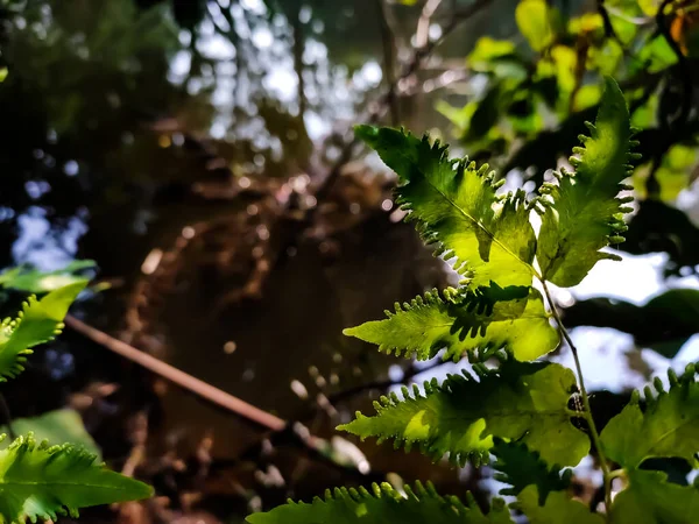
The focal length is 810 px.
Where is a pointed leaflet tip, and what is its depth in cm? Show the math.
Pixel: (587, 197)
Opposite edges: (559, 285), (618, 85)
Size in the image = √((618 - 559)² + (285 - 85)²) = 209 px
Actual size ≈ 5.8 cm
Distance from the camera = focal length × actual size / size in the image = 810 × 5.8 / 209 = 22.5 cm
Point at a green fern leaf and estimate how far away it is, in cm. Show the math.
Pixel: (482, 415)
Opposite edges: (340, 426), (569, 412)
Size in the image = √((569 - 340)² + (426 - 412)²) = 229 px
Actual size ≈ 6.5 cm
Distance from the camera = focal length × actual size / size in the image = 810 × 6.5 / 229 = 23.0 cm
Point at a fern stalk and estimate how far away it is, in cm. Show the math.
Pixel: (584, 397)
Opposite edges: (542, 278), (607, 521)
Size in the image = √((607 - 542)² + (521 - 278)²) = 252 px
Actual size ≈ 6.9 cm
Distance from the camera = focal length × actual size / size in the image = 810 × 6.9 / 252 = 22.2 cm
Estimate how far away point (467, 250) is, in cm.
22.9
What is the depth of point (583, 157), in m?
0.23
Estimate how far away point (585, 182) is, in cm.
22.4
